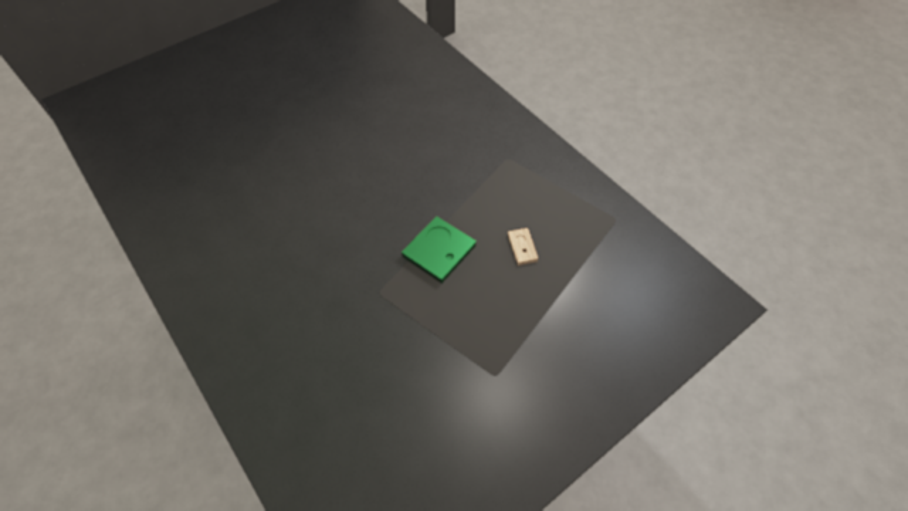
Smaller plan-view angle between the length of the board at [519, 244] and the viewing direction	12°
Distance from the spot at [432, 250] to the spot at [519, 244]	18.1 cm
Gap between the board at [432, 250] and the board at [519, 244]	7.2 cm
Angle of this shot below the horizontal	57°
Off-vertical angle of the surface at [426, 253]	89°
